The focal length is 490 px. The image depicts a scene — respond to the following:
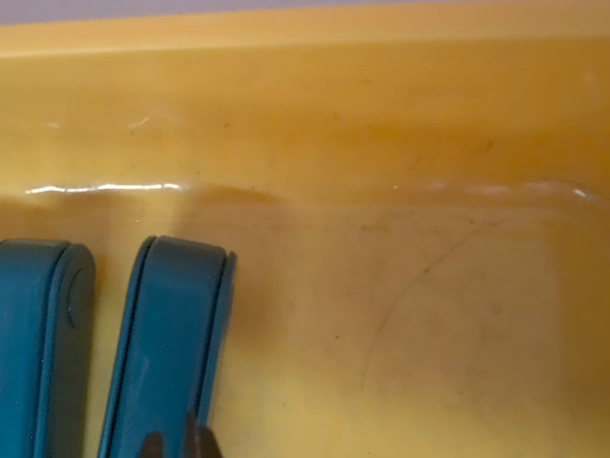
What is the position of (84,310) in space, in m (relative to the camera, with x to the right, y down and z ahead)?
(-0.069, 0.024, 0.147)

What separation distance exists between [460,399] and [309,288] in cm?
5.2

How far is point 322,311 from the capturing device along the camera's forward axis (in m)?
0.164

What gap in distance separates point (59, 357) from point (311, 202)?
8.9 centimetres

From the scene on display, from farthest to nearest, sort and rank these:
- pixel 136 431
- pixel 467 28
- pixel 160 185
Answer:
pixel 160 185
pixel 136 431
pixel 467 28

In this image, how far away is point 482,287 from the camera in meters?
0.169

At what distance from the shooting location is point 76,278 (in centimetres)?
14.0

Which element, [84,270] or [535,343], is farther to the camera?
[535,343]

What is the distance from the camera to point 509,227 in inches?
6.73

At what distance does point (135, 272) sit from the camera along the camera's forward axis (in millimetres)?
132

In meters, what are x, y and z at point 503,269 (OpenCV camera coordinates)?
(0.057, 0.010, 0.170)

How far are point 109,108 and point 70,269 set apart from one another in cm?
4.7

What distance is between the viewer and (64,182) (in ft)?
0.508

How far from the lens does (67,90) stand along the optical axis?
0.110m

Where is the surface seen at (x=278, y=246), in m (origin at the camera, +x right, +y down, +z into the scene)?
(-0.010, 0.005, 0.164)

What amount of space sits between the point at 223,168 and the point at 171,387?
0.063 meters

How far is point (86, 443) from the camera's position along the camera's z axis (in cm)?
15.4

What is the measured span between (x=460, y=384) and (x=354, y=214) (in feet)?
0.181

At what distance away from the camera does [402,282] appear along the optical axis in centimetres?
16.7

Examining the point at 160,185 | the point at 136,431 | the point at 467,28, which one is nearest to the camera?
the point at 467,28

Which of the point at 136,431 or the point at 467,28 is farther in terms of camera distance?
the point at 136,431

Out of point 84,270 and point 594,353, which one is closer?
point 84,270

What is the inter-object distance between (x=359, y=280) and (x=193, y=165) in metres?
0.062
